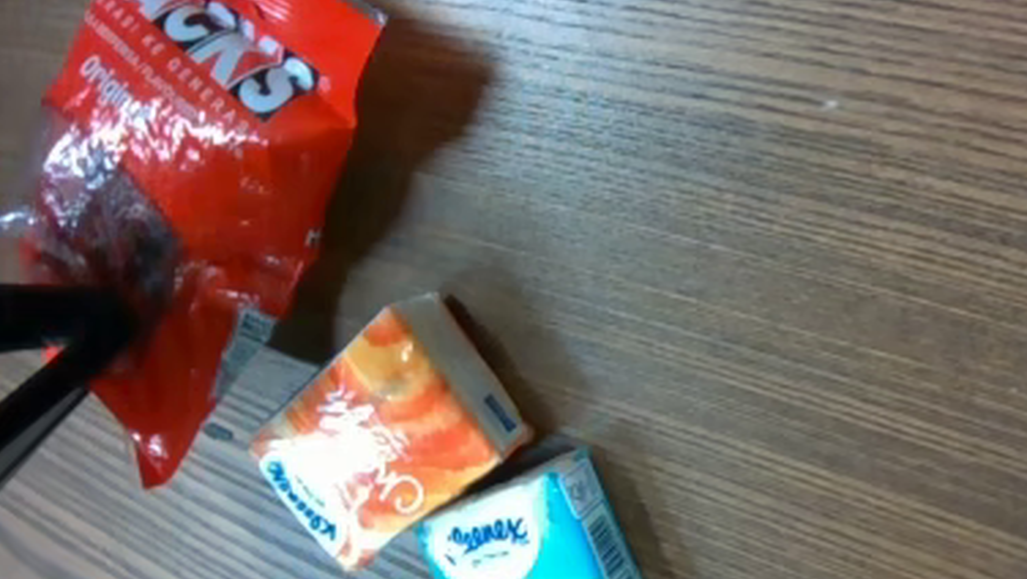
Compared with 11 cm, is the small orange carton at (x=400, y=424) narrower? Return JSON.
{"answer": true}
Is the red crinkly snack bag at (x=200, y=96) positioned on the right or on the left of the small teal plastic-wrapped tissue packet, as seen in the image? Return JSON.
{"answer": "left"}
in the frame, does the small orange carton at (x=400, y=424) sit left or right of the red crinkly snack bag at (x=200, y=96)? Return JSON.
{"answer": "right"}
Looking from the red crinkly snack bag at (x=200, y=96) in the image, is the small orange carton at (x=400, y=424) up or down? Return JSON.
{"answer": "down"}
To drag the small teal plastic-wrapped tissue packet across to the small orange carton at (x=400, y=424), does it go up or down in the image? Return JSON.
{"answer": "up"}
